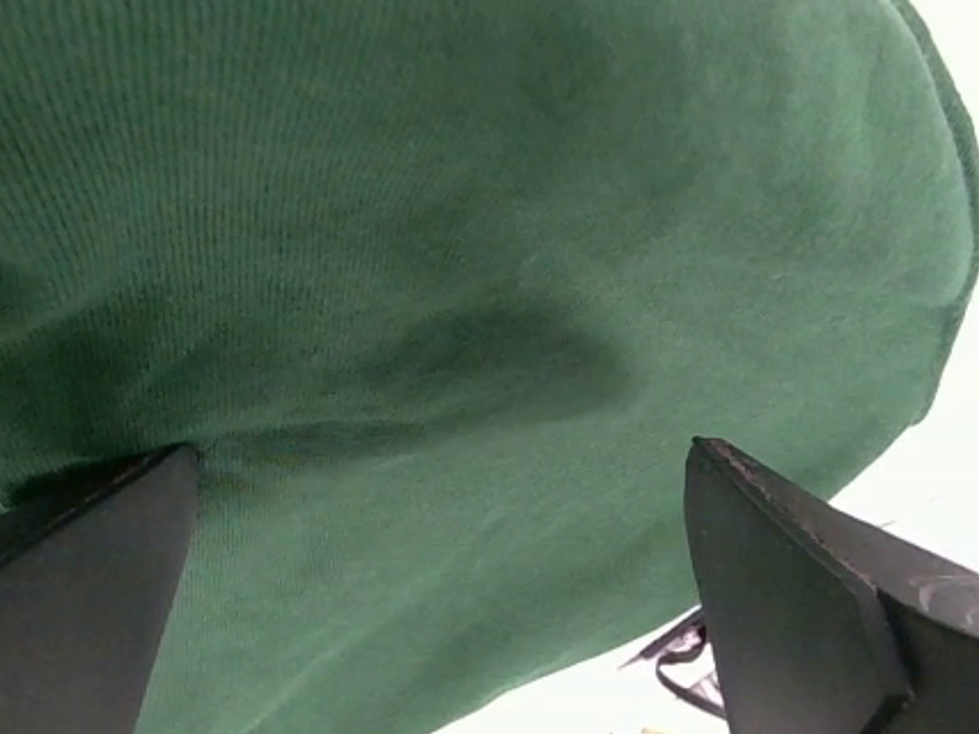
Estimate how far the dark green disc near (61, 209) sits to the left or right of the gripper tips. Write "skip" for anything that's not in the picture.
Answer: skip
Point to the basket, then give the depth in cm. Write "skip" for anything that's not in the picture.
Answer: skip
I want to know the distance between the gripper fingertips and the green shirt near (436, 209). Write "skip" for anything that's not in the picture.
Answer: Approximately 5.1 cm.
